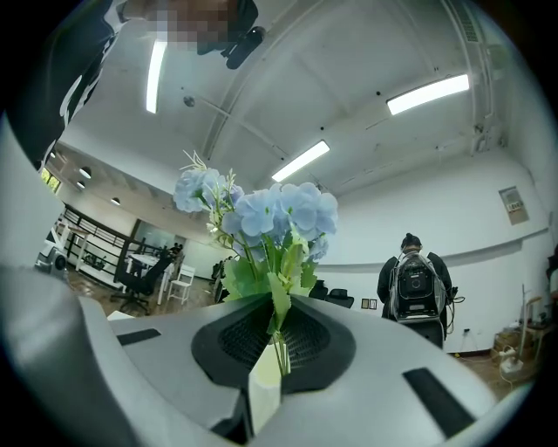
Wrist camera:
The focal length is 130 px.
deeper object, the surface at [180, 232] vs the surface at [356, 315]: the surface at [180, 232]
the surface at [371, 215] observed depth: 2.18 meters
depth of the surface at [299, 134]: 2.07 meters
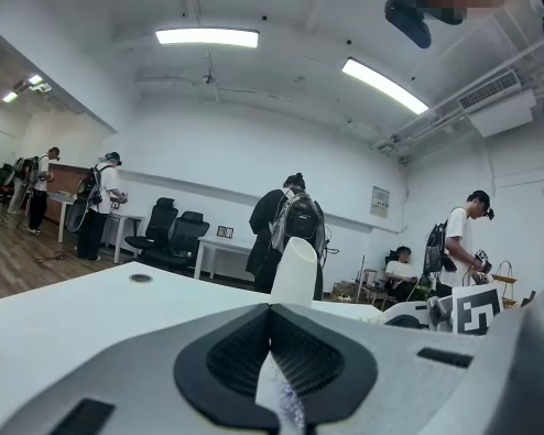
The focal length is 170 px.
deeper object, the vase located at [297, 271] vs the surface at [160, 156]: the surface at [160, 156]
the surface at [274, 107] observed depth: 2.65 meters
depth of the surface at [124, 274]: 0.36 meters
